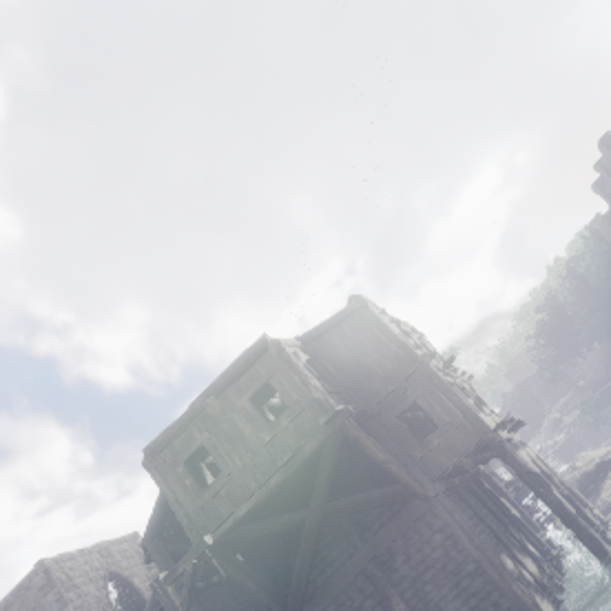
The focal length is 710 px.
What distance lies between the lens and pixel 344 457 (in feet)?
66.9

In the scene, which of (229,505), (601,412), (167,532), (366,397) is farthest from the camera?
(601,412)

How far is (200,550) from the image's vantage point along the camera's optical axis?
1480cm

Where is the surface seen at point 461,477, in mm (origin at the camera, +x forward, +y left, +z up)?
(22474, -5029, -5312)

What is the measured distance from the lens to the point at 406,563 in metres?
19.2

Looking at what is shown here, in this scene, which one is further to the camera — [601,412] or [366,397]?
[601,412]

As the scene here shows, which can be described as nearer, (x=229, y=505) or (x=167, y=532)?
(x=229, y=505)

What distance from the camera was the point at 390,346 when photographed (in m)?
20.6

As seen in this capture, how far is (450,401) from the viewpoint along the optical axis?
1971 cm

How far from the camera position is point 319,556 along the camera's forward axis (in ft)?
66.0

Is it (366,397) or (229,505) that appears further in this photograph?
(366,397)

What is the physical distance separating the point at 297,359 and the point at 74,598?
18.0 m

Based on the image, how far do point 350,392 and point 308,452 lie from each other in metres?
2.77

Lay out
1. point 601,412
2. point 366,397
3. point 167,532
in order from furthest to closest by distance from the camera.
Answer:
point 601,412
point 167,532
point 366,397

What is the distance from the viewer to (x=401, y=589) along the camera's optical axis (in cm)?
1909

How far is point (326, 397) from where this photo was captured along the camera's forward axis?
18.7 metres

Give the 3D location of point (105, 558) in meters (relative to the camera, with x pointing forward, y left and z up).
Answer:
(34.31, 8.39, -10.85)

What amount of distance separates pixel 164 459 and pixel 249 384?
2917mm

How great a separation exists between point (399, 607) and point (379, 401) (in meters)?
5.21

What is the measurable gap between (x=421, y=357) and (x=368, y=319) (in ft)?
6.66

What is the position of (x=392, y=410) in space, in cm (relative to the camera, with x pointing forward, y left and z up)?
(2014, -257, -287)

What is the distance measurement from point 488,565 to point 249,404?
7392 millimetres

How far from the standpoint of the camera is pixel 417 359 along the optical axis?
20.3m
